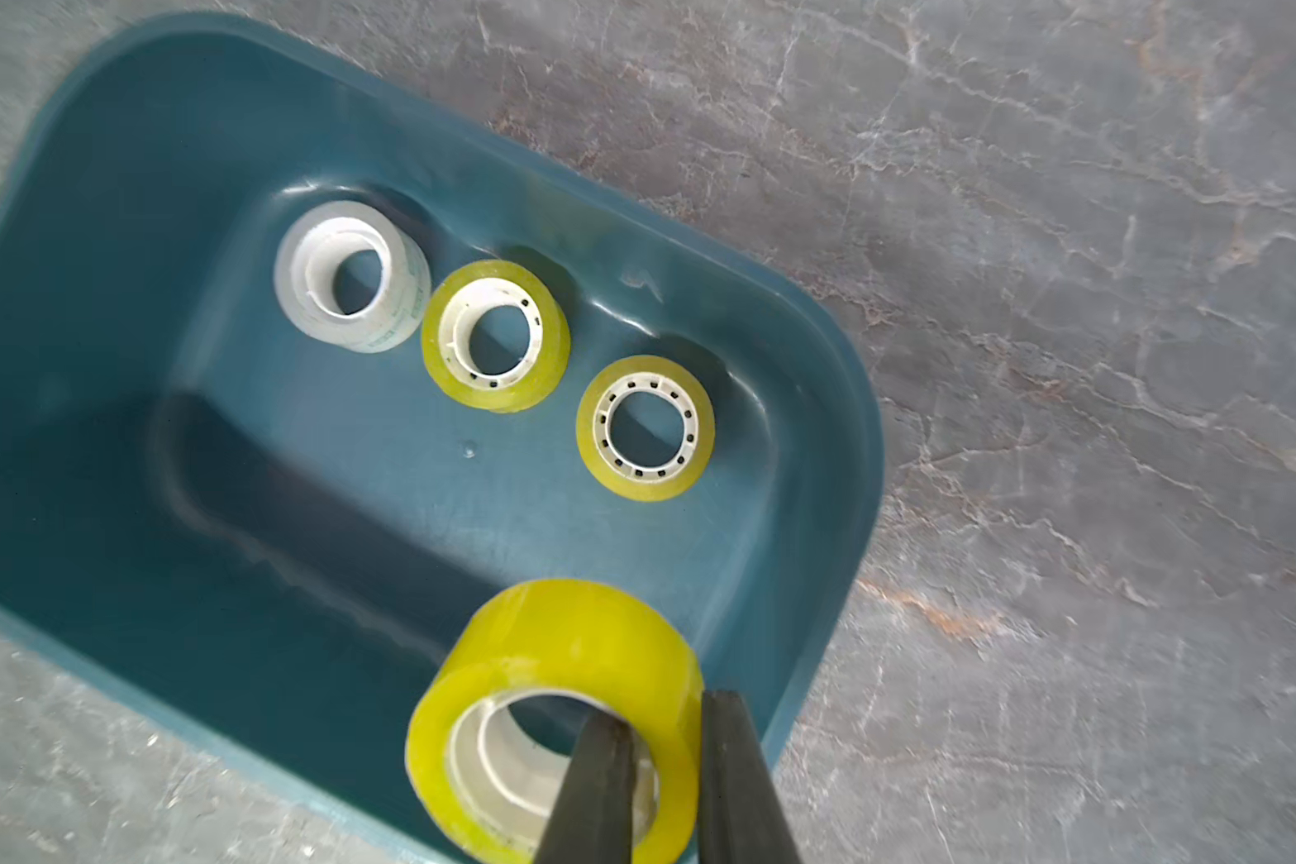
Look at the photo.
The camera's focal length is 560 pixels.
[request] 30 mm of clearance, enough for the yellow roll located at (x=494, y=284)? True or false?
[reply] False
